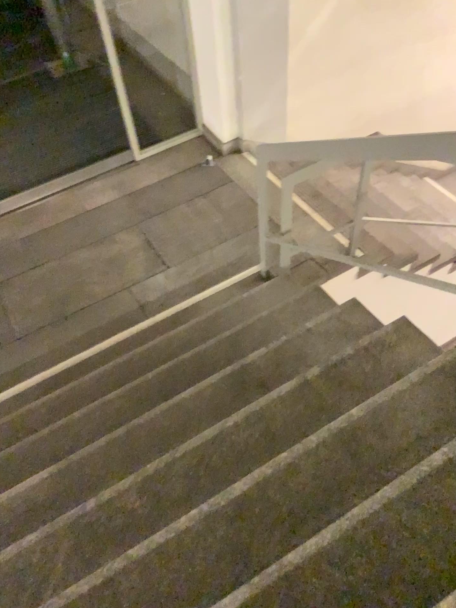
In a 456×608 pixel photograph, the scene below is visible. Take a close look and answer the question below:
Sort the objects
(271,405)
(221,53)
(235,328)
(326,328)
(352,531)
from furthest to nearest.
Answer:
(221,53)
(235,328)
(326,328)
(271,405)
(352,531)

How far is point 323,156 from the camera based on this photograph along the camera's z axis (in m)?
2.03

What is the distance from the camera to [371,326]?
2.31 meters

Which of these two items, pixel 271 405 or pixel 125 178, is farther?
pixel 125 178

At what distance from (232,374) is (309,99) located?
118 inches

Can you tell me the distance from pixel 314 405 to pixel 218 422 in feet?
1.32

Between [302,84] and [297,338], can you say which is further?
[302,84]

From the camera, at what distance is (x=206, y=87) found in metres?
4.06

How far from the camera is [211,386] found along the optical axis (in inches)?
91.4

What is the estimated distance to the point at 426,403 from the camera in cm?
176

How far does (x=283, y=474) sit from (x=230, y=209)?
266 centimetres

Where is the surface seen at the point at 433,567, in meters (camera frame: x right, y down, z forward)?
(0.51, 0.66, 1.28)

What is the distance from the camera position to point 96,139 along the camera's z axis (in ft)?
15.6

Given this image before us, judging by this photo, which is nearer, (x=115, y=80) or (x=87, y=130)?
(x=115, y=80)

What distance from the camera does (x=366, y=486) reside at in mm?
1575

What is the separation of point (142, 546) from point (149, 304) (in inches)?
76.7

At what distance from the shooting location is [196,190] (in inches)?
163

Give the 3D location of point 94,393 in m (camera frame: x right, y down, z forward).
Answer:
(-0.68, 0.46, 2.60)

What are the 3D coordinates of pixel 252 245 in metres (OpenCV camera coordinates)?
(0.17, -0.43, 3.67)

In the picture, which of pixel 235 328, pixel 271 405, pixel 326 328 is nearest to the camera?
pixel 271 405

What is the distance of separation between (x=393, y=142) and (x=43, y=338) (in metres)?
2.47

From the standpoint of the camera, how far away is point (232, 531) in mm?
1524

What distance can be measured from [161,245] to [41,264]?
88cm
